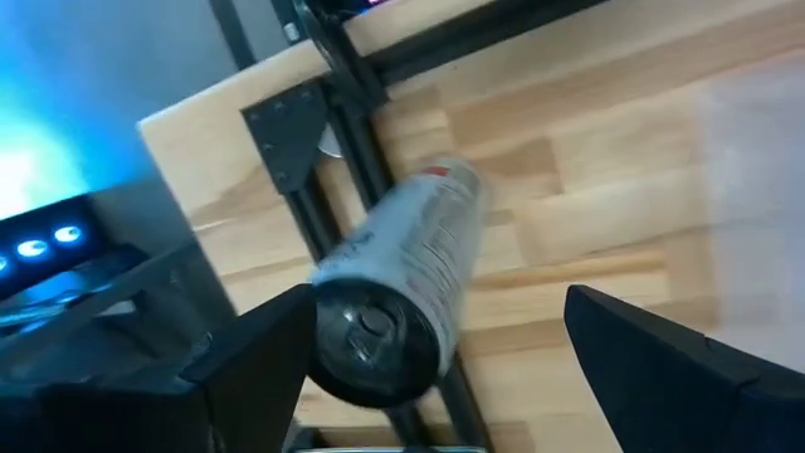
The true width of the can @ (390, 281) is 5.3 centimetres.
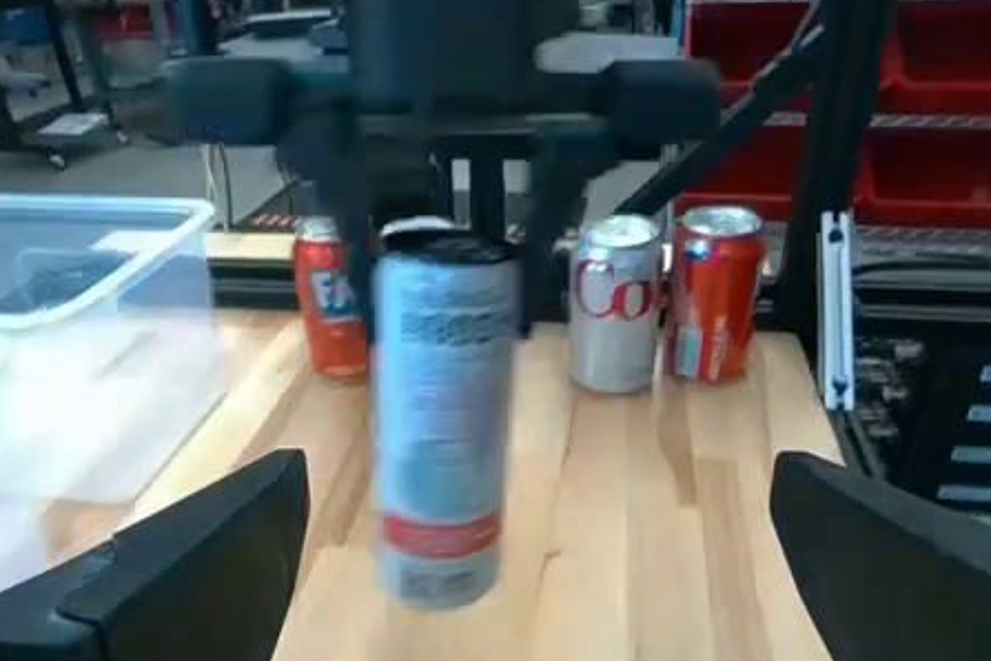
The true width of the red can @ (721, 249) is 5.8 centimetres.
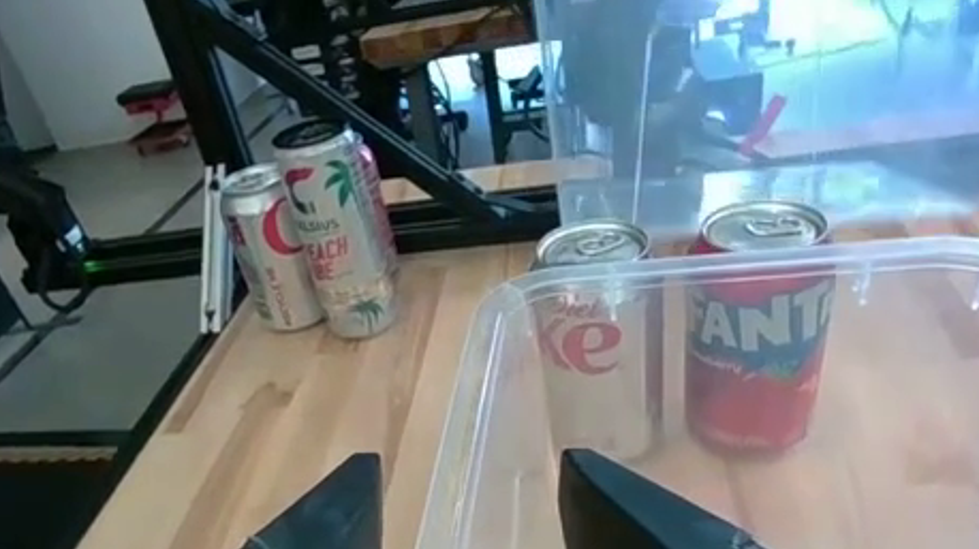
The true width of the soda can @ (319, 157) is 5.6 centimetres.
